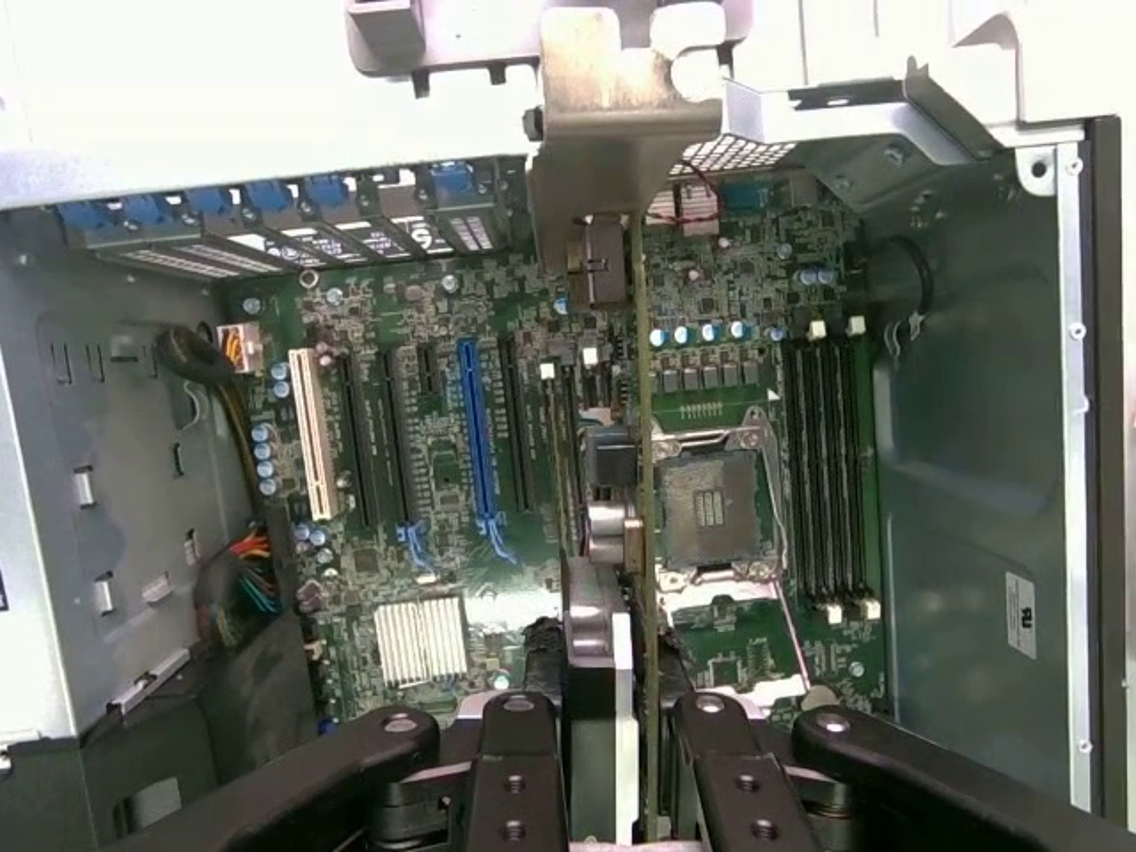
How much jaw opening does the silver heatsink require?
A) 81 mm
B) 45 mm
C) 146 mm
B) 45 mm
